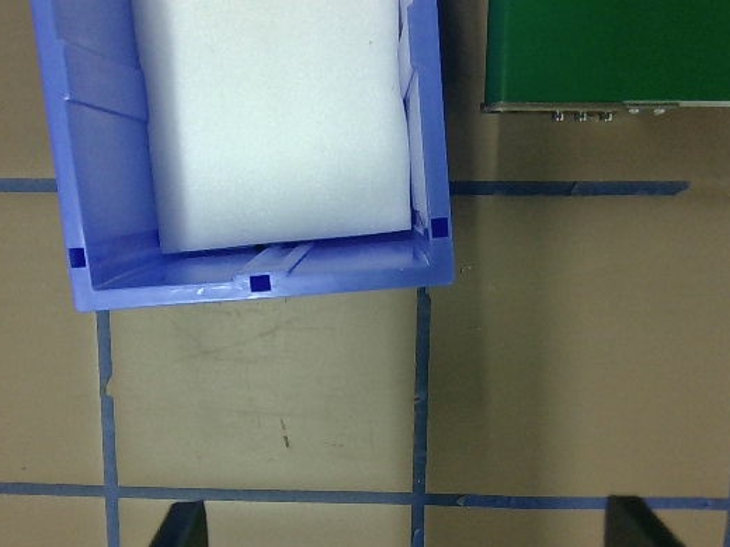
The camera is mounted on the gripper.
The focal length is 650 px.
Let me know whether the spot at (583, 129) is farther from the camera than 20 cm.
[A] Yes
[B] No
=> A
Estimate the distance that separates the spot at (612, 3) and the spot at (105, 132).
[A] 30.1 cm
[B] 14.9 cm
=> A
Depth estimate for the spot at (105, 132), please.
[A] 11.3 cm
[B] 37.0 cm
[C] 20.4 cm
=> B
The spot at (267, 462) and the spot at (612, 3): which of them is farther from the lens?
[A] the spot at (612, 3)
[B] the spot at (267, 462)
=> B
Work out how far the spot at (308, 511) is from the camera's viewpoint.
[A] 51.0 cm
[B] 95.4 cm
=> A
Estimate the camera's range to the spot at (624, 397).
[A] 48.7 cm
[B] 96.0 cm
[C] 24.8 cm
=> A
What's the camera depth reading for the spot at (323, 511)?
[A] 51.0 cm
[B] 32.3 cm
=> A
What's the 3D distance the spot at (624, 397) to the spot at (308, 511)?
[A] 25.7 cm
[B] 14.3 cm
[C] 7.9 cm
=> A
